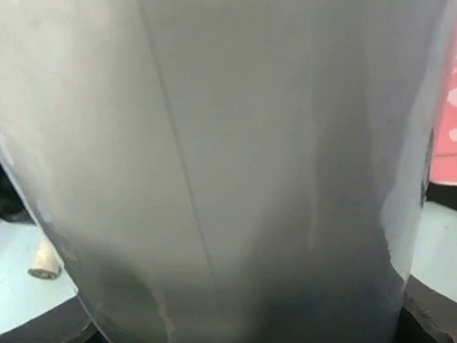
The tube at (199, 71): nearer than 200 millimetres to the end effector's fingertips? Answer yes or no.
Yes.
